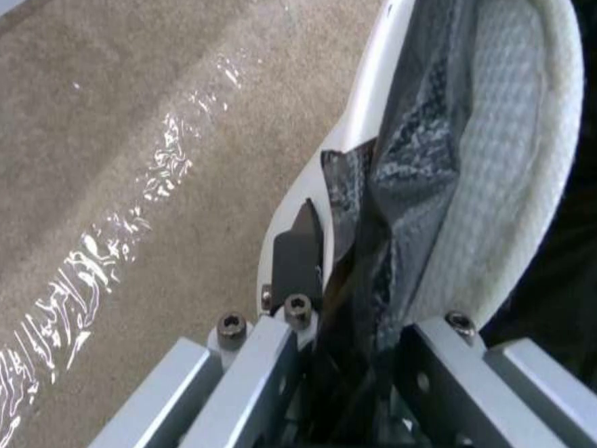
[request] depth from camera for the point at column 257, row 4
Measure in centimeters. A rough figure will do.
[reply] approximately 46 cm
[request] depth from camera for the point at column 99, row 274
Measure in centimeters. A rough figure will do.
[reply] approximately 29 cm
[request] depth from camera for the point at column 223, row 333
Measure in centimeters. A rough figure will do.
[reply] approximately 9 cm
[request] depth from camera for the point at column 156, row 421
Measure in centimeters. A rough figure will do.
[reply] approximately 7 cm
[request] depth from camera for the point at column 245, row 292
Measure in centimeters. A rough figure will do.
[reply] approximately 34 cm
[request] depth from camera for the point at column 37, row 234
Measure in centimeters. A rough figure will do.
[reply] approximately 28 cm
